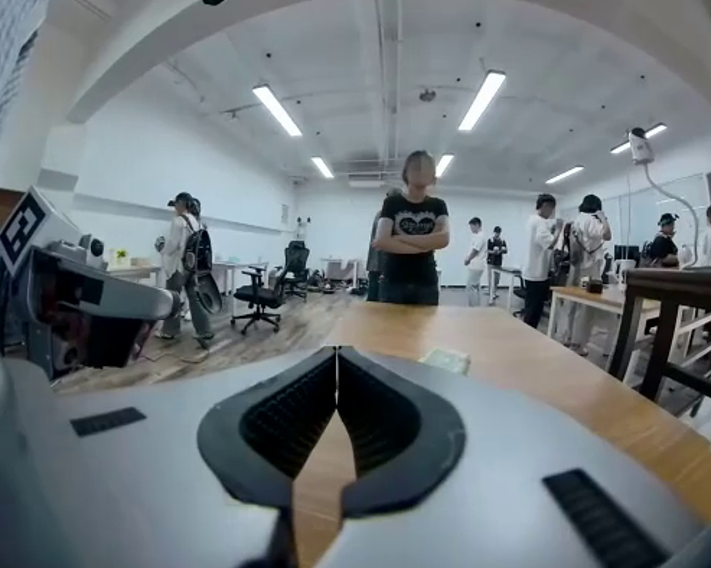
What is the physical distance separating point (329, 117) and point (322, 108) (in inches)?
11.31

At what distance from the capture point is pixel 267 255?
5.347 metres

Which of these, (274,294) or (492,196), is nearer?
(274,294)

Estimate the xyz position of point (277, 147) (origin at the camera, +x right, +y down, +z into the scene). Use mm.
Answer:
(-1773, -3085, 4193)

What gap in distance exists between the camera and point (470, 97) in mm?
2605

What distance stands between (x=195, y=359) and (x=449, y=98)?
4.967 m

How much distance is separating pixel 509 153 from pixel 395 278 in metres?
5.585

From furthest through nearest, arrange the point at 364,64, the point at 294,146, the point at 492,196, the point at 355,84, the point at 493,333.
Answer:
1. the point at 492,196
2. the point at 294,146
3. the point at 355,84
4. the point at 364,64
5. the point at 493,333

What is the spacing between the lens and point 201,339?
205.3 centimetres

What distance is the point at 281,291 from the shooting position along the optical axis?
2821 millimetres

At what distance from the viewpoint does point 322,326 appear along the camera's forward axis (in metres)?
3.059

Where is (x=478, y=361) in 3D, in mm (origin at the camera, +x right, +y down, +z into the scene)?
(347, 227, 585)

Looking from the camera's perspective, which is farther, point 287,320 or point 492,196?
point 492,196

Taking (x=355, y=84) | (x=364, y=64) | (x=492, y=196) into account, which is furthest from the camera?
(x=492, y=196)

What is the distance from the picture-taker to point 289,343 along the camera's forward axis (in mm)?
2431

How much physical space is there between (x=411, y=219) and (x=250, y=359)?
1901mm

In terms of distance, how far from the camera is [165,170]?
84.78 inches

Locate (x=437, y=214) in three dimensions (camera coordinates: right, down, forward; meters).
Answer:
(0.457, -0.373, 1.128)

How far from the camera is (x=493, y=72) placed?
1.330 meters

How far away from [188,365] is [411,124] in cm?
513.4

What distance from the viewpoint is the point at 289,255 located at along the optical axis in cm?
399.1

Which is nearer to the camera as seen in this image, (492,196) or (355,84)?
(355,84)

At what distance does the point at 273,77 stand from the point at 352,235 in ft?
13.195
